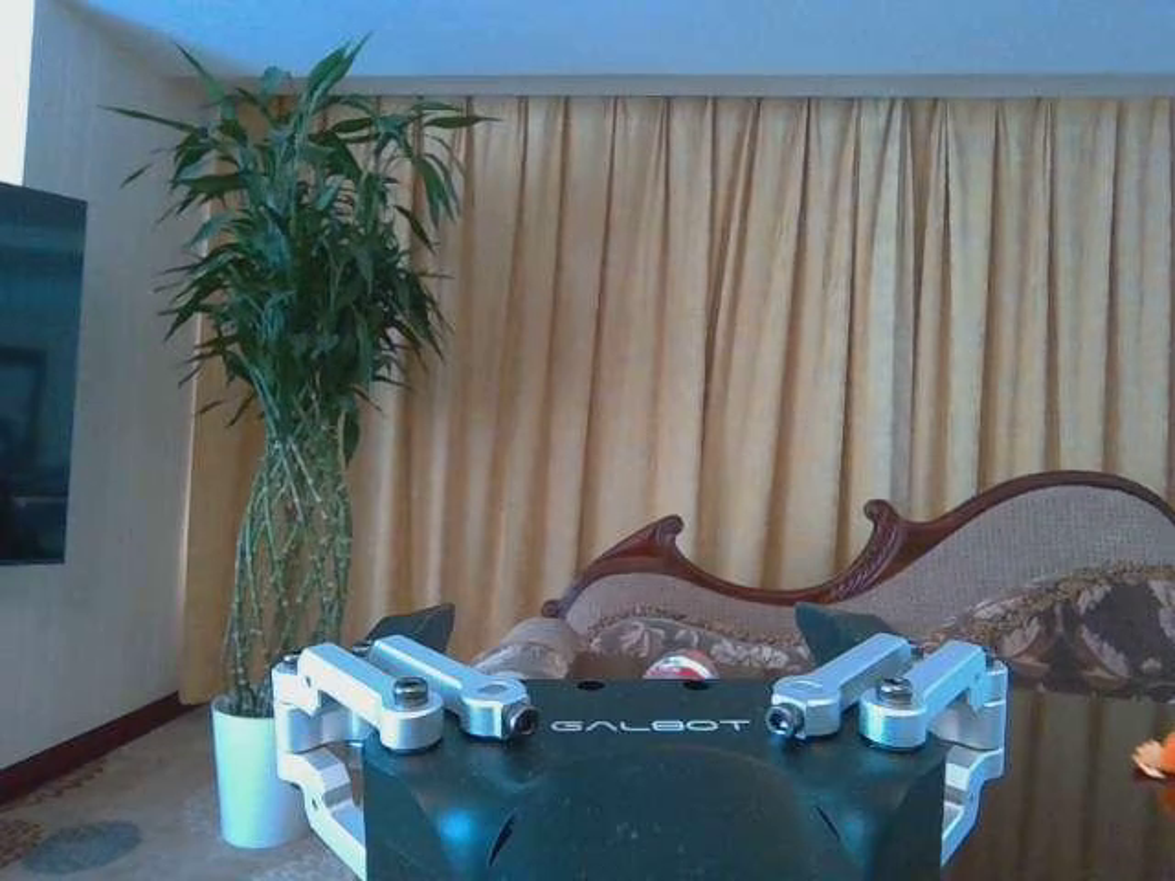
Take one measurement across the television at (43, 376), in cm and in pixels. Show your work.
Actual size ≈ 94.3 cm
Opposite edges: (43, 193), (43, 562)
Size in the image = 562 - 193 = 369 px
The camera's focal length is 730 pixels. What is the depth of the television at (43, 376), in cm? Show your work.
Distance = focal length * actual size / size in the image = 730 * 94.3 / 369 = 186.6 cm
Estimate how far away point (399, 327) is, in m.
2.195
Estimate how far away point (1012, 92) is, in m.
2.430
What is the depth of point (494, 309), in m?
2.619
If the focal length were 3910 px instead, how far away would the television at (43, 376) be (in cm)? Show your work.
Distance = focal length * actual size / size in the image = 3910 * 94.3 / 369 = 999.2 cm
